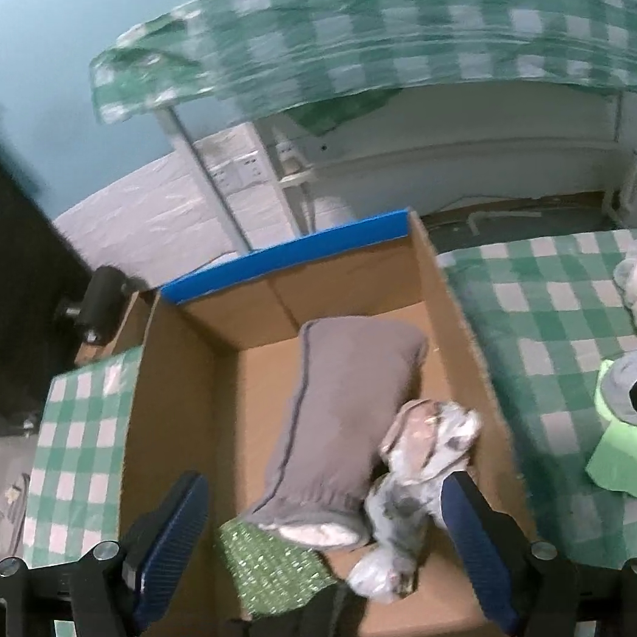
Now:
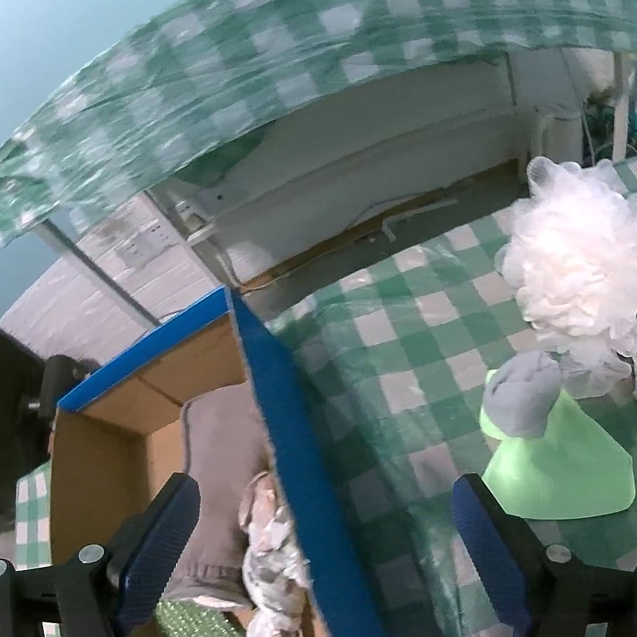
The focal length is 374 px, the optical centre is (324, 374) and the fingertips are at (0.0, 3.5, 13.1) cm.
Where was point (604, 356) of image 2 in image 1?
out of view
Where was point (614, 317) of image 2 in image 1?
out of view
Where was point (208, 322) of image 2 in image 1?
[380, 240]
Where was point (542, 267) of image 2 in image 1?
out of view
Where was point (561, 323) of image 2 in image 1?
out of view
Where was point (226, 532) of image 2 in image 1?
[366, 457]
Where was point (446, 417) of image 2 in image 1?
[569, 390]
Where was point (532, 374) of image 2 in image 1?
out of view
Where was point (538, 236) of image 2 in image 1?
out of view
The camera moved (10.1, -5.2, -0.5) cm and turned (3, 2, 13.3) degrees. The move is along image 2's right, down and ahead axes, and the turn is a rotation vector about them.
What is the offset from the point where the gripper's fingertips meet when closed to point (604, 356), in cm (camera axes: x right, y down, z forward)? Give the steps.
Match in image 1: out of view, so can't triangulate
Estimated depth: about 22.1 cm
Right of the camera: about 20.8 cm
Down from the camera: about -1.3 cm
Offset = (right, down, depth) - fingertips = (20.8, -1.3, 22.1) - (0.0, 3.5, 13.1) = (20.8, -4.8, 9.0) cm
Would closing now pinch that exact spot? no
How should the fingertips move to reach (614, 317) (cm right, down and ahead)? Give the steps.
Match in image 1: out of view, so can't triangulate
Estimated depth: about 19.2 cm
Right of the camera: about 19.3 cm
Down from the camera: about -3.8 cm
Offset = (right, down, depth) - fingertips = (19.3, -3.8, 19.2) - (0.0, 3.5, 13.1) = (19.3, -7.3, 6.1) cm
Would closing now pinch that exact spot? no
